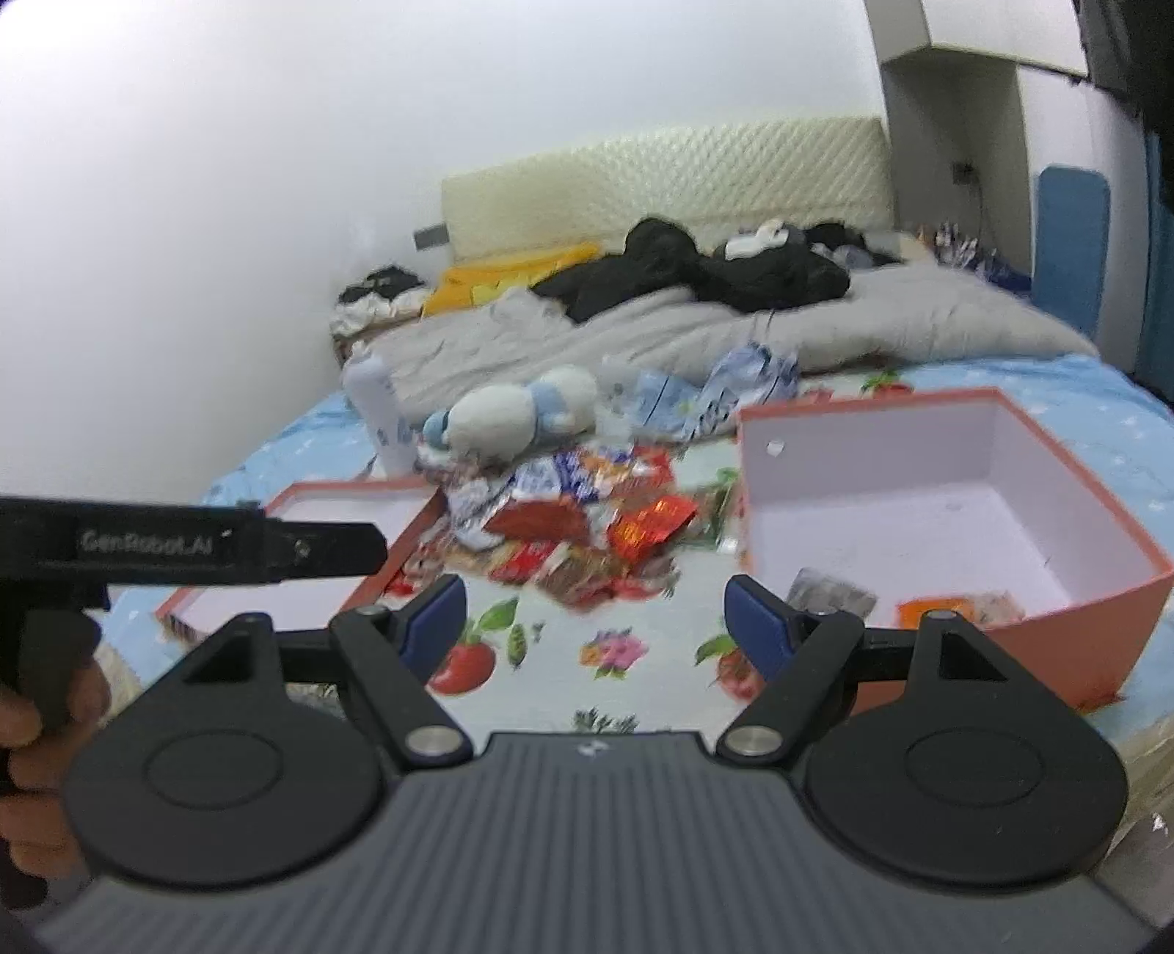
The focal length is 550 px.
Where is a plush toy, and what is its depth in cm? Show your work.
Pixel: (495, 422)
Opposite edges: (429, 446), (597, 390)
Span in pixels = √((597 - 429)² + (446 - 390)²) = 177 px
True span ≈ 26.1 cm
Distance from the camera = focal length · true span / span in pixels = 550 · 26.1 / 177 = 81.1 cm
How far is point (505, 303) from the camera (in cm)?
132.1
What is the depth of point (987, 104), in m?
1.311
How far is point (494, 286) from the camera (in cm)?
186.2
